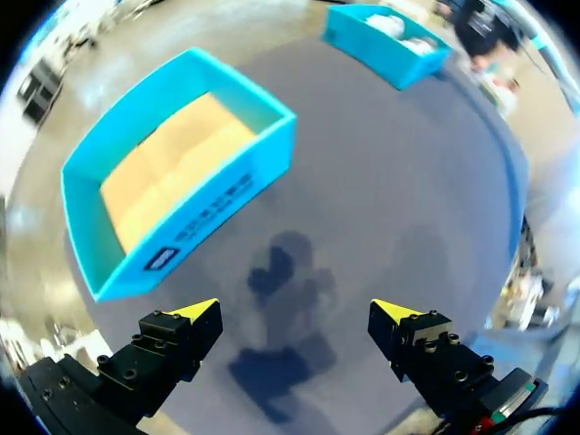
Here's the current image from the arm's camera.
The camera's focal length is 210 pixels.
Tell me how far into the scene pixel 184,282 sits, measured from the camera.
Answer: It's roughly 0.316 m from the lens.
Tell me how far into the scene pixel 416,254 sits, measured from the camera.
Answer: It's roughly 0.345 m from the lens.
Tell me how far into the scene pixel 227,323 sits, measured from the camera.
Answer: It's roughly 0.306 m from the lens.
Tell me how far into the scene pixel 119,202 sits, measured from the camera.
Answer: It's roughly 0.331 m from the lens.
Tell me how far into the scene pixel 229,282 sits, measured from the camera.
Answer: It's roughly 0.321 m from the lens.
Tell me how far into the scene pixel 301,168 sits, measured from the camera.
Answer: It's roughly 0.369 m from the lens.
